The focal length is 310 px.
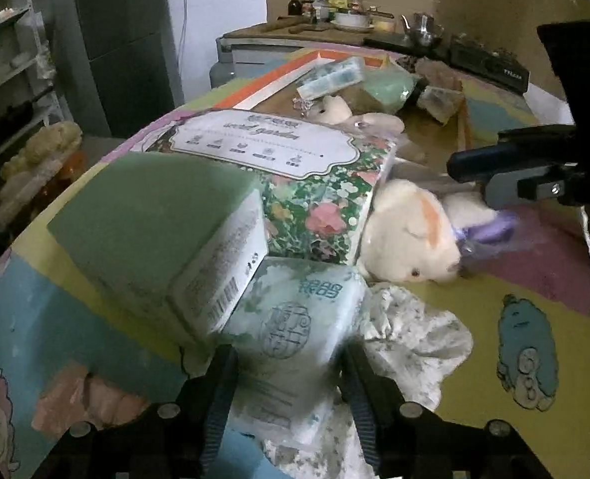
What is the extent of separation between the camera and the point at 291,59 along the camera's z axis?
1.263 feet

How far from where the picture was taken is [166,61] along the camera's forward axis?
1.82m

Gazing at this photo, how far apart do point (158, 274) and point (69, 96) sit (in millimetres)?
2168

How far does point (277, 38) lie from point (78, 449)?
1.25 metres

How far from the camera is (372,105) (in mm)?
281

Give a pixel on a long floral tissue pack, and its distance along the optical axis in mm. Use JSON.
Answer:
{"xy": [295, 159], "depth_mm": 139}

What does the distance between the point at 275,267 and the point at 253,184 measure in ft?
0.12

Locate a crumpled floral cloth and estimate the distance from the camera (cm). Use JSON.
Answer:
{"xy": [410, 339], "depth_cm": 11.9}

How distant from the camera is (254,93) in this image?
12.78 inches

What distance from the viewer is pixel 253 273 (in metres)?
0.13

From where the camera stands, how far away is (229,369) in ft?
0.31

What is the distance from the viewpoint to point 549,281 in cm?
16.1

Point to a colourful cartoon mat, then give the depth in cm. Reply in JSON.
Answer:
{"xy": [535, 274], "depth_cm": 16.6}

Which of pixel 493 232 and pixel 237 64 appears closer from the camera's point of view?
pixel 493 232

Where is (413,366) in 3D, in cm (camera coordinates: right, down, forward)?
(4.9, 5.1, 11.0)

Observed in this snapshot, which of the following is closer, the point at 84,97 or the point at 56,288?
the point at 56,288

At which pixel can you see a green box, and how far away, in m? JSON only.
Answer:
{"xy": [156, 224], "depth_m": 0.105}

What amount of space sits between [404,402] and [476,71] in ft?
3.59

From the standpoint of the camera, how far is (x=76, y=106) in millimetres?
1480

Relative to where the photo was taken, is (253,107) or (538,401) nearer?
(538,401)

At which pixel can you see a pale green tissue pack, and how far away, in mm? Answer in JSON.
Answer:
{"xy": [291, 339], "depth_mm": 106}

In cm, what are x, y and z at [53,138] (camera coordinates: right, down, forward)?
(-82.8, -38.0, 77.5)
